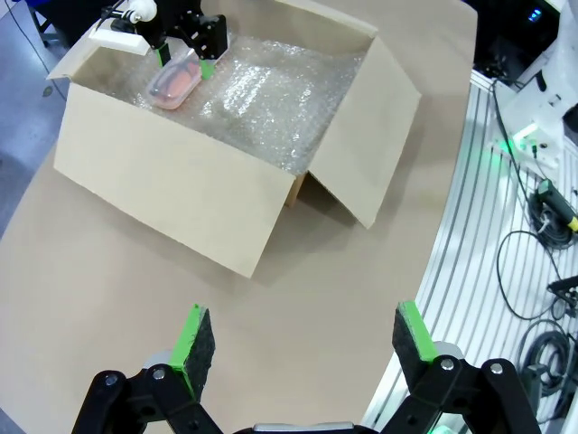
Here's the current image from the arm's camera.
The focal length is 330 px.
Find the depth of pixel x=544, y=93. Roughly 52.4 cm
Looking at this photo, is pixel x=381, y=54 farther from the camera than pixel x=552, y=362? No
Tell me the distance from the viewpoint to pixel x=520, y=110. Roughly 61.5 cm
